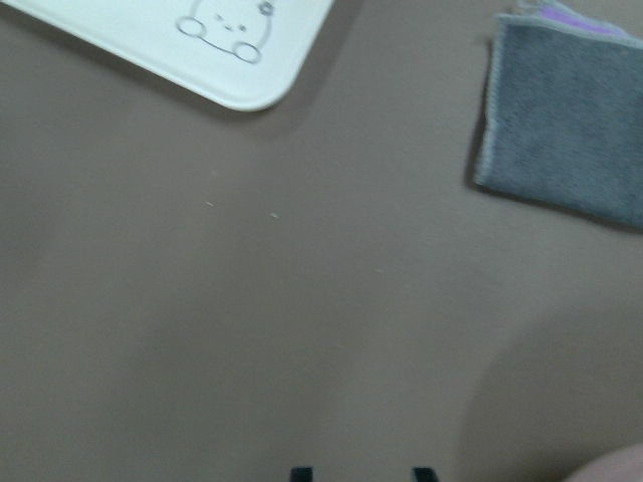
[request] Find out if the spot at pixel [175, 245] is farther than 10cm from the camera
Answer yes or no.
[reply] yes
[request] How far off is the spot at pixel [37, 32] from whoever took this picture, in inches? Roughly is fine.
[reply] The spot at pixel [37, 32] sits about 12in away.
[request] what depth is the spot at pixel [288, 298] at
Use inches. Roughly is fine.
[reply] Roughly 11in.
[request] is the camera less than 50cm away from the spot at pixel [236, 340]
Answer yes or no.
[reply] yes
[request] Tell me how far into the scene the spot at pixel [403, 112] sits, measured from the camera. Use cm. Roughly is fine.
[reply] That's 30cm.
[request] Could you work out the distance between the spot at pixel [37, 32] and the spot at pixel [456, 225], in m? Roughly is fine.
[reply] It's about 0.31m.
